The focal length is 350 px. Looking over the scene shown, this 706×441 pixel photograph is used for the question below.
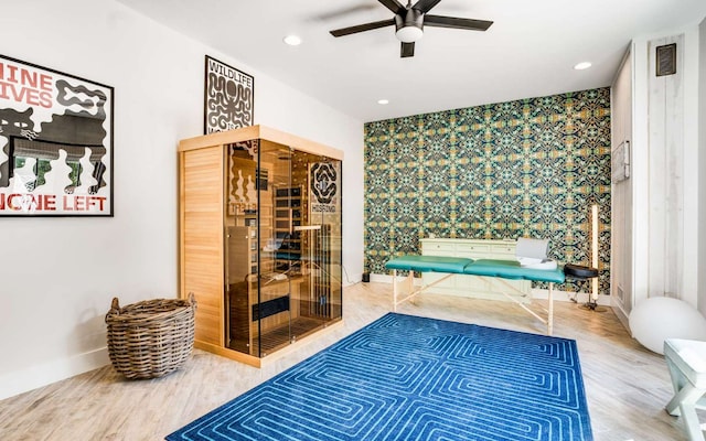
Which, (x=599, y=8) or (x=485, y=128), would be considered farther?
(x=485, y=128)

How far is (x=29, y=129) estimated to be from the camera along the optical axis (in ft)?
7.16

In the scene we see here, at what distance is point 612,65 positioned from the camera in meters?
3.71

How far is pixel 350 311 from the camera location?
4047mm

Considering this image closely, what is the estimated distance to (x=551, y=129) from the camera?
463cm

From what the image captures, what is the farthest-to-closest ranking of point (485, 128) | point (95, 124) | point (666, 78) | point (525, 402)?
point (485, 128) > point (666, 78) > point (95, 124) > point (525, 402)

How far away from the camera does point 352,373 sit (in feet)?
7.97

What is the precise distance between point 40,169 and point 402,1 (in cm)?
274

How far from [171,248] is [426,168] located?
379 cm

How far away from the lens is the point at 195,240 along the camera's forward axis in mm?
2893

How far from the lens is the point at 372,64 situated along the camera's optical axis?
12.1 ft

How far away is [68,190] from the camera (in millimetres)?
2361

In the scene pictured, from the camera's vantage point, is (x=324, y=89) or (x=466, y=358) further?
(x=324, y=89)

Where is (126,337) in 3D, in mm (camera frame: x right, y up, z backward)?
(-1453, -753, -2229)

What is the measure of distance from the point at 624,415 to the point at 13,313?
363 cm

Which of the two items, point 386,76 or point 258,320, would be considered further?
point 386,76

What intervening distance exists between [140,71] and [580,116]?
16.2 feet

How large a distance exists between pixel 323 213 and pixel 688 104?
10.8 feet

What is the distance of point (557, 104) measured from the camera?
15.1ft

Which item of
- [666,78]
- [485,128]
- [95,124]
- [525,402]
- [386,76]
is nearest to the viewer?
[525,402]

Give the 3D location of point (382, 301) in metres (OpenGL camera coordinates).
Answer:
(0.38, -1.05, -4.52)

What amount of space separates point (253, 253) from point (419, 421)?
1.62 meters

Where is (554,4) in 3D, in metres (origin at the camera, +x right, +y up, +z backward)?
(1.52, 1.63, -2.63)
